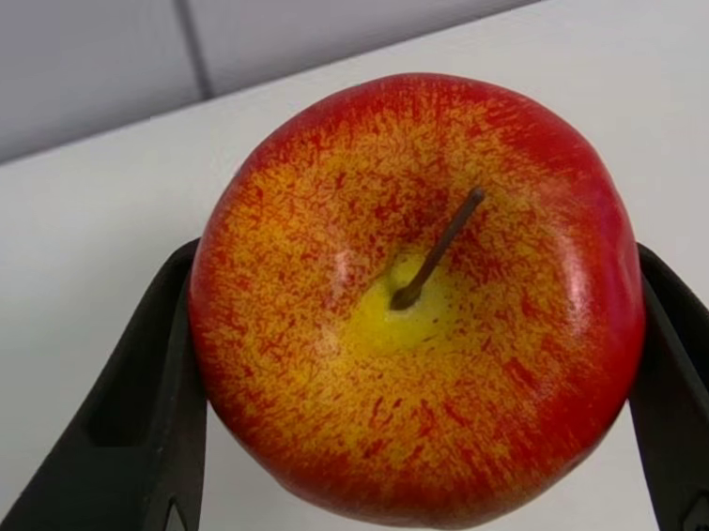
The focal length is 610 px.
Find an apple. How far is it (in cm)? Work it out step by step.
Position in the image: (421, 411)
Edge pixels: (362, 85), (472, 524)
Span in pixels = sqrt((472 - 362)^2 + (524 - 85)^2) = 453 px
Physical span: about 6.6 cm
Depth = focal length * physical span / span in pixels = 610 * 6.6 / 453 = 8.9 cm
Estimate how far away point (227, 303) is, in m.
0.087
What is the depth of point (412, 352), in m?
0.085
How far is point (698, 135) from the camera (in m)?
0.293
